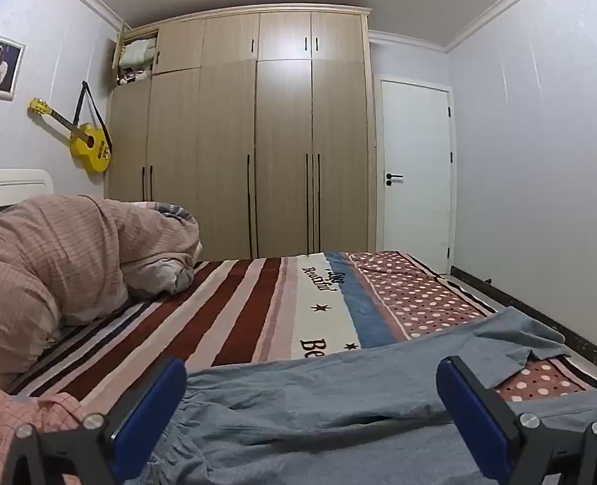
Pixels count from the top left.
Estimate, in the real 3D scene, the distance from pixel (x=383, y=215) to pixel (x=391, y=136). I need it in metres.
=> 0.788 m.
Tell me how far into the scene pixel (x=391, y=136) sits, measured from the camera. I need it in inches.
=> 103.2 in.
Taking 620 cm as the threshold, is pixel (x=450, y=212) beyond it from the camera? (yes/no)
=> No.
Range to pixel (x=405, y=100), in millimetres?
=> 2558 mm.
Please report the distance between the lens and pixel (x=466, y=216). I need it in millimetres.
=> 2557 mm.
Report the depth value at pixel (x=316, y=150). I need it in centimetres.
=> 208.1 cm.
